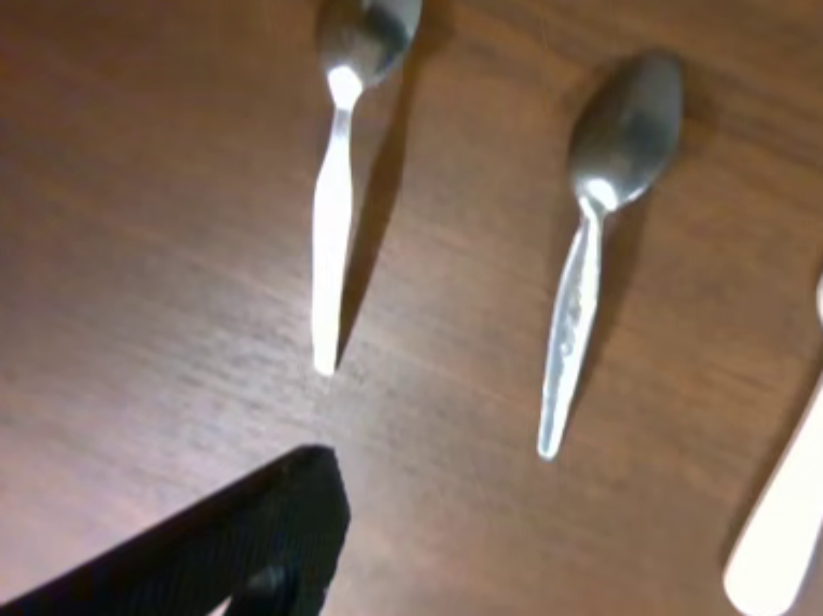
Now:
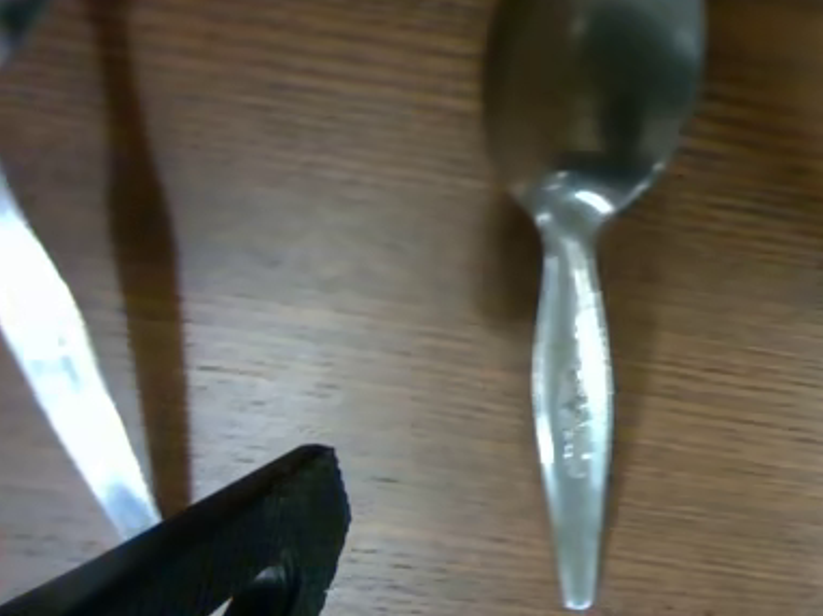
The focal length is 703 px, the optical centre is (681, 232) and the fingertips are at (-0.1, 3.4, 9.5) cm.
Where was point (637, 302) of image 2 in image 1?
[622, 268]
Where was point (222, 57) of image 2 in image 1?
[455, 99]
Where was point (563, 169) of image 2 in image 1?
[597, 180]
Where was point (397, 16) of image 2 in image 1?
[541, 97]
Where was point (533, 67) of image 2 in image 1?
[599, 131]
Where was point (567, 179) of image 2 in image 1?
[598, 185]
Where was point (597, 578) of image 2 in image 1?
[561, 439]
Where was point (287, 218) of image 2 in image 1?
[459, 181]
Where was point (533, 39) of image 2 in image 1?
[602, 119]
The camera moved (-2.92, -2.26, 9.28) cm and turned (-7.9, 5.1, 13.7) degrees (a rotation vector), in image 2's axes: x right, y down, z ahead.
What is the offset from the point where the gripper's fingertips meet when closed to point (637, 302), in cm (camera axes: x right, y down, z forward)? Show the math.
Match in image 1: (622, 268)
Lens distortion: small
Without the rotation = (622, 268) rotated by (7.9, -5.1, -13.7) degrees = (558, 192)
Disparity in y = 192 - 302 = -110 px
Pixels from centre = 192 - 232 = -40 px
Depth = (focal length * move down - pixels from centre * move ahead) / disparity = (703 * (-2.26) - (-40) * 9.28) / (-110) = (-1588.78 - (-371.2)) / (-110) = -1217.58 / (-110) = 11.1 cm
Right of the camera = (x - centre x) * depth / focal length = (637 - 681) * 11.1 / 703 = -0.7 cm
Down from the camera = (y - centre y) * depth / focal length = (302 - 232) * 11.1 / 703 = 1.1 cm
From the fingertips = (right, down, depth) - fingertips = (-0.7, 1.1, 11.1) - (-0.1, 3.4, 9.5) = (-0.6, -2.3, 1.6) cm
Between the fingers? no
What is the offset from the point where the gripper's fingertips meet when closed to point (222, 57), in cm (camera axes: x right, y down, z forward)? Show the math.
Match in image 1: (455, 99)
Lens distortion: small
Without the rotation = (455, 99) rotated by (7.9, -5.1, -13.7) degrees = (336, 59)
Disparity in x = 336 - 222 = 114 px
Pixels from centre = 336 - 681 = -345 px
Depth = (focal length * move right - pixels from centre * move ahead) / disparity = (703 * (-2.92) - (-345) * 9.28) / 114 = (-2052.76 - (-3201.6)) / 114 = 1148.84 / 114 = 10.1 cm
Right of the camera = (x - centre x) * depth / focal length = (222 - 681) * 10.1 / 703 = -6.6 cm
Down from the camera = (y - centre y) * depth / focal length = (57 - 232) * 10.1 / 703 = -2.5 cm
From the fingertips = (right, down, depth) - fingertips = (-6.6, -2.5, 10.1) - (-0.1, 3.4, 9.5) = (-6.5, -5.9, 0.6) cm
Between the fingers? no
